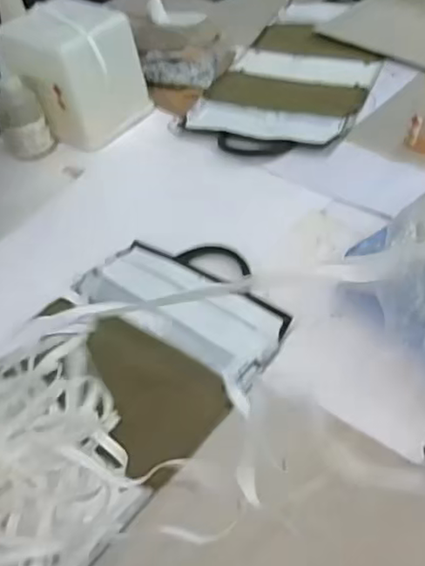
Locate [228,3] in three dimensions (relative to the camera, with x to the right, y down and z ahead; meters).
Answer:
(0.034, -0.564, 1.245)

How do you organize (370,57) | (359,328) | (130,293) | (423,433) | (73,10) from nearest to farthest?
1. (423,433)
2. (359,328)
3. (130,293)
4. (73,10)
5. (370,57)

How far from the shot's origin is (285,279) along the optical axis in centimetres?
69.5

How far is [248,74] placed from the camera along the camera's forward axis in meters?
1.052

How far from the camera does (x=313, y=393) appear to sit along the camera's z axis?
0.584 metres

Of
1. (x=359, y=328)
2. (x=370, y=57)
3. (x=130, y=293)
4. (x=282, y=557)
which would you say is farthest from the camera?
(x=370, y=57)

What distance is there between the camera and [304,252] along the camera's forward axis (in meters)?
0.723

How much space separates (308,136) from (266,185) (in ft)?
0.414

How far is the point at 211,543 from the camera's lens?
0.462 m

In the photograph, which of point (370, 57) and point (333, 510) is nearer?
point (333, 510)

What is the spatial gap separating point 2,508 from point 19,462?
0.037m

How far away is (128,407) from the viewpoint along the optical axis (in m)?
0.581

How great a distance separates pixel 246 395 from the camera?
58.7cm

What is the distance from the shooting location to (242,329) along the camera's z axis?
638 millimetres

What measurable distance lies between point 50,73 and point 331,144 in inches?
15.85

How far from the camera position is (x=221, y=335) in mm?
637

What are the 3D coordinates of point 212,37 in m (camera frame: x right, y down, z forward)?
(0.002, -0.449, 1.132)

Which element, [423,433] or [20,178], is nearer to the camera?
[423,433]

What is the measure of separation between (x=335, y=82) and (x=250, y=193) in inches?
13.06

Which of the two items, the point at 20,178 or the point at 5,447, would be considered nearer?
the point at 5,447

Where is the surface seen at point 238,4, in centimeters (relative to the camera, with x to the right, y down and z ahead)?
(5.3, -55.8, 123.9)

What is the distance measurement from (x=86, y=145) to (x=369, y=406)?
57.3cm

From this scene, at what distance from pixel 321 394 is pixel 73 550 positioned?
24.7 centimetres
